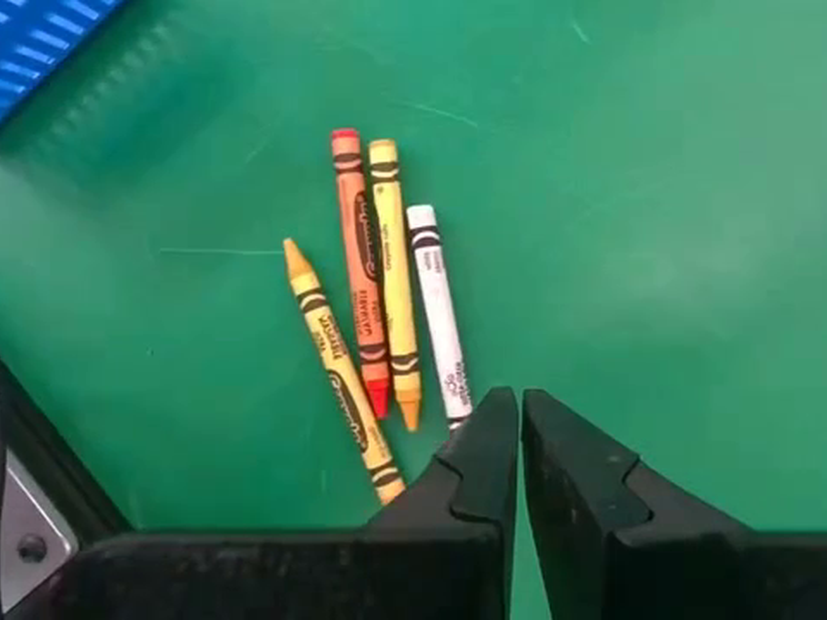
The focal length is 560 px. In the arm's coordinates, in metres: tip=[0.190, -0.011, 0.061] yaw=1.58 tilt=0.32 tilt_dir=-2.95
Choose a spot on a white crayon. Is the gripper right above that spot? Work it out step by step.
White crayon: at (419, 214)
Where the gripper would land: (513, 365)
Offset right in the picture ≈ -0.030 m
Offset up in the picture ≈ 0.048 m
Picture right, in the arm's axes = (cos(yaw), sin(yaw)) = (cos(1.58), sin(1.58)) = (-0.009, 1.000)
Picture up, in the arm's axes = (-sin(yaw), cos(yaw)) = (-1.000, -0.009)
Move = offset right × picture right + offset up × picture up = -0.030 × (-0.009, 1.000) + 0.048 × (-1.000, -0.009) = (-0.048, -0.030) m
New position = tip + move = (0.190, -0.011) + (-0.048, -0.030) = (0.142, -0.041) m
Length of the move = √((-0.048)² + (-0.030)²) = 0.057 m
Lined up (within 0.02 m)? 0.057 ≥ 0.02, so no
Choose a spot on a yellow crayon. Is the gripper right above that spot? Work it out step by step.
Yellow crayon: at (381, 148)
Where the gripper would land: (513, 365)
Offset right in the picture ≈ -0.042 m
Offset up in the picture ≈ 0.069 m
Picture right, in the arm's axes = (cos(yaw), sin(yaw)) = (cos(1.58), sin(1.58)) = (-0.009, 1.000)
Picture up, in the arm's axes = (-sin(yaw), cos(yaw)) = (-1.000, -0.009)
Move = offset right × picture right + offset up × picture up = -0.042 × (-0.009, 1.000) + 0.069 × (-1.000, -0.009) = (-0.069, -0.043) m
New position = tip + move = (0.190, -0.011) + (-0.069, -0.043) = (0.121, -0.054) m
Length of the move = √((-0.069)² + (-0.043)²) = 0.081 m
Lined up (within 0.02 m)? 0.081 ≥ 0.02, so no
